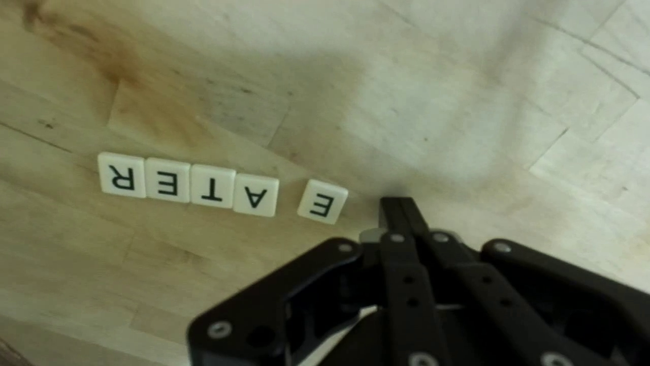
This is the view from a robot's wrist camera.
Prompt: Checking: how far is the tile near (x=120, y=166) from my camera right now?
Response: Depth: 15.6 cm.

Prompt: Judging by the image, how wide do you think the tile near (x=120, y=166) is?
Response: About 1.9 cm, judging by the image.

